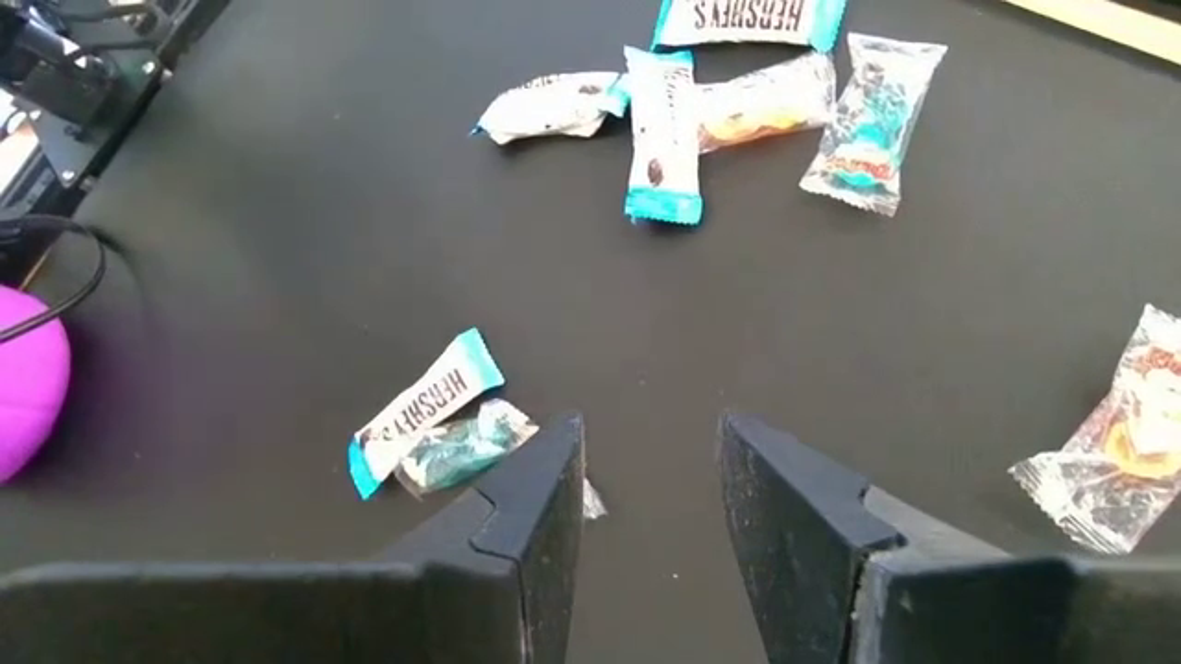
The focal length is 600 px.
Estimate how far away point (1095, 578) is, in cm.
3.5
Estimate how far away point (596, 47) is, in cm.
32.0
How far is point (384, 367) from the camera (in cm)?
32.2
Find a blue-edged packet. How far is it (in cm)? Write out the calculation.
Location: (462, 377)
Opposite edges: (350, 471), (489, 353)
Size in the image = √((489 − 350)² + (471 − 353)²) = 182 px
True size ≈ 9.7 cm
Distance = focal length × true size ÷ size in the image = 600 × 9.7 ÷ 182 = 32.0 cm
